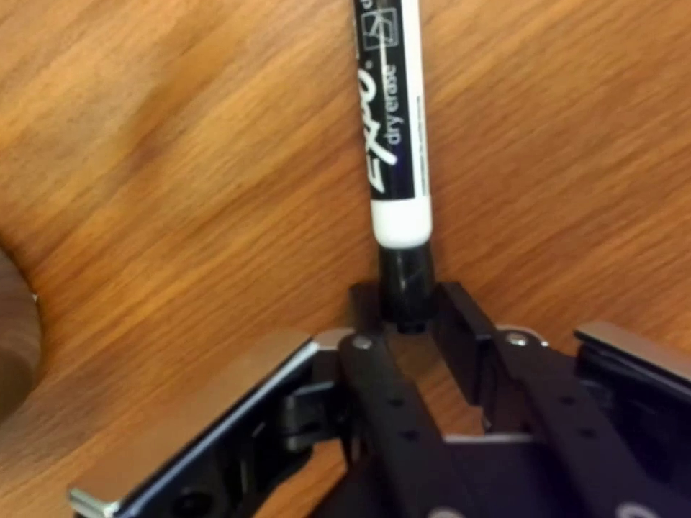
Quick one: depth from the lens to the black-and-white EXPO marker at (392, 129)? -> about 14.9 centimetres
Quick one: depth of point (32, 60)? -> about 16.0 centimetres
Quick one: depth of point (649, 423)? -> about 11.0 centimetres
